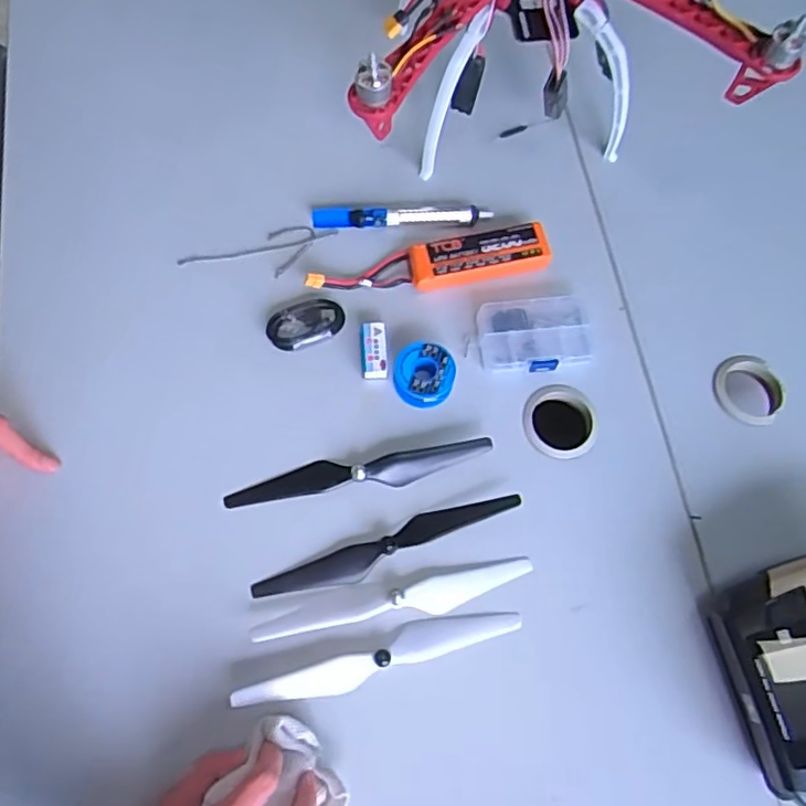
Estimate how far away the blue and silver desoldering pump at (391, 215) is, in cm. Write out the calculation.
Opposite edges: (311, 217), (493, 217)
Physical size ≈ 18.5 cm
Size in the image = 493 − 311 = 182 px
Focal length ≈ 670 px
Depth = focal length × physical size / size in the image = 670 × 18.5 / 182 = 68.1 cm
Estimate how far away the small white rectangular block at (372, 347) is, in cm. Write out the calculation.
Opposite edges: (372, 322), (375, 380)
Physical size ≈ 5.4 cm
Size in the image = √((375 − 372)² + (380 − 322)²) = 58 px
Depth = focal length × physical size / size in the image = 670 × 5.4 / 58 = 62.4 cm
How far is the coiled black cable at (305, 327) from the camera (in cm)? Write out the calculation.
Opposite edges: (267, 337), (343, 309)
Physical size ≈ 7.8 cm
Size in the image = √((343 − 267)² + (337 − 309)²) = 81 px
Depth = focal length × physical size / size in the image = 670 × 7.8 / 81 = 64.5 cm
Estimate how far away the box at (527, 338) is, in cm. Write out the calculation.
Opposite edges: (476, 341), (589, 330)
Physical size ≈ 10.8 cm
Size in the image = √((589 − 476)² + (341 − 330)²) = 114 px
Depth = focal length × physical size / size in the image = 670 × 10.8 / 114 = 63.5 cm
